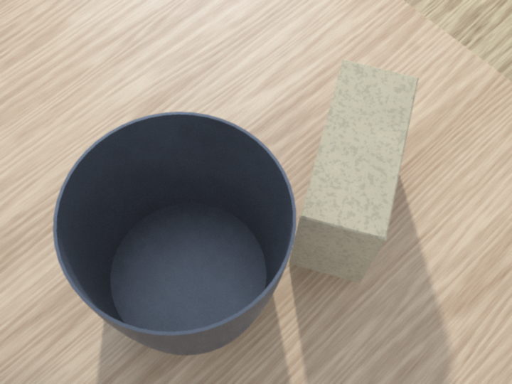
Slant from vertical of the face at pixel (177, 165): 6 degrees
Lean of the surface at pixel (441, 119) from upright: 90 degrees
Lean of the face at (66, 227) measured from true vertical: 3 degrees
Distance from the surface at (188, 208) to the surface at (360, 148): 11.9 centimeters
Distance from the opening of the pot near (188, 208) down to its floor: 9.0 centimeters
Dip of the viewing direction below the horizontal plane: 65 degrees
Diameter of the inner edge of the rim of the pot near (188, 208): 10.9 centimeters
